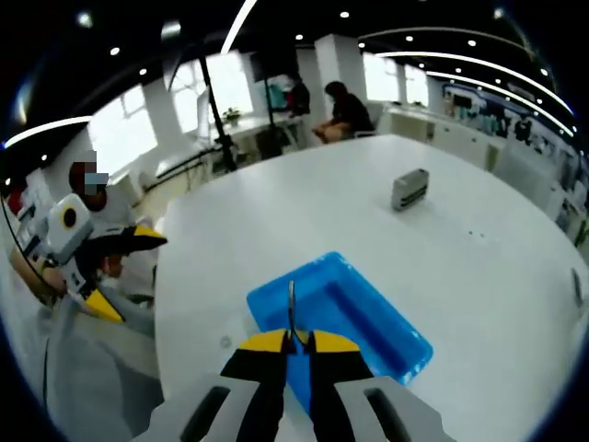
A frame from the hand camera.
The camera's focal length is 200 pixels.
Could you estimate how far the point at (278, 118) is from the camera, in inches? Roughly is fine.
Approximately 75 inches
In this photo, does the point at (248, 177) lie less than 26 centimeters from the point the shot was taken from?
No
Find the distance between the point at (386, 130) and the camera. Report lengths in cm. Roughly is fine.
Approximately 207 centimeters
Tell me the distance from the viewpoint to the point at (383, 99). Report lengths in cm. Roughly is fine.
Approximately 366 centimeters
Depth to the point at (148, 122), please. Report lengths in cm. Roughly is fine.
Approximately 241 centimeters
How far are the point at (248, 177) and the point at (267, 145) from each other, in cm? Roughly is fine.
Approximately 202 centimeters
